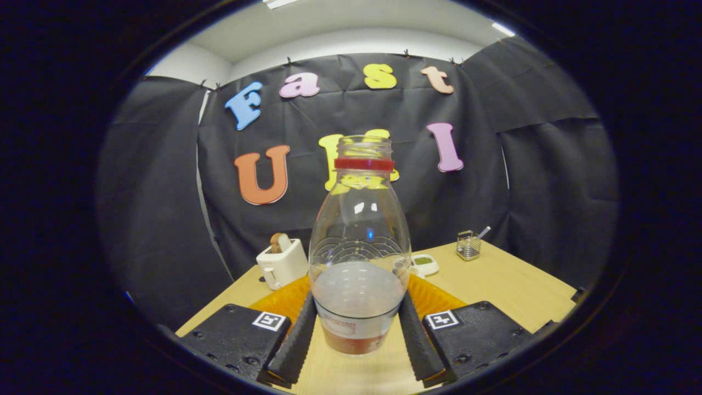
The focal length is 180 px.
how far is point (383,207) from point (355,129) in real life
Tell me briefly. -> Looks like 33.8 inches.
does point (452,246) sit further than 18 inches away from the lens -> yes
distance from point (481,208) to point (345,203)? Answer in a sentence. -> The distance is about 41.8 inches.
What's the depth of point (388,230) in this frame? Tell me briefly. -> Close to 3.5 inches.
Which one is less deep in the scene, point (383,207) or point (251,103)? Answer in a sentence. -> Point (383,207) is in front.
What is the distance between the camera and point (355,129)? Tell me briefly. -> 32.8 inches from the camera.
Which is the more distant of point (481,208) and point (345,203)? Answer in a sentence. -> Point (481,208) is deeper.
